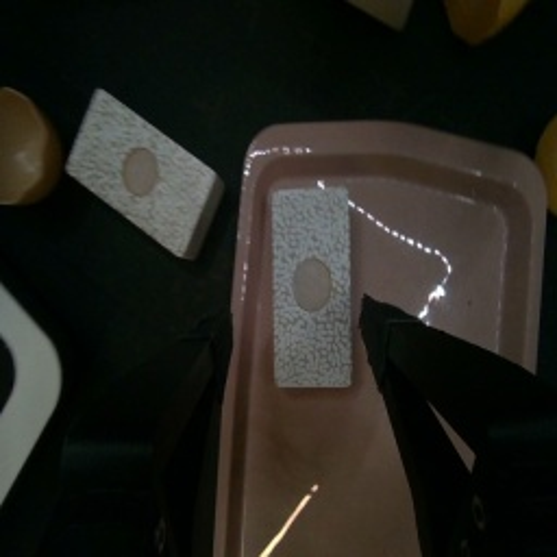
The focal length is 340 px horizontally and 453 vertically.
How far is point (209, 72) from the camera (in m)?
0.184
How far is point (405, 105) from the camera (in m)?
0.175
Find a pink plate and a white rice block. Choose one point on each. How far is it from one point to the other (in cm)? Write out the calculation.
Pink plate: pixel (466, 283), depth ~ 17.1 cm
White rice block: pixel (310, 288), depth ~ 15.9 cm
Difference across the image ~ 8.0 cm
Depth difference = 17.1 - 15.9 = 1.2 cm
Straight-line distance = sqrt(difference across the image**2 + depth difference**2) = sqrt(8.0**2 + 1.2**2) = 8.1 cm
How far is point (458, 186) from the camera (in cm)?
16.9
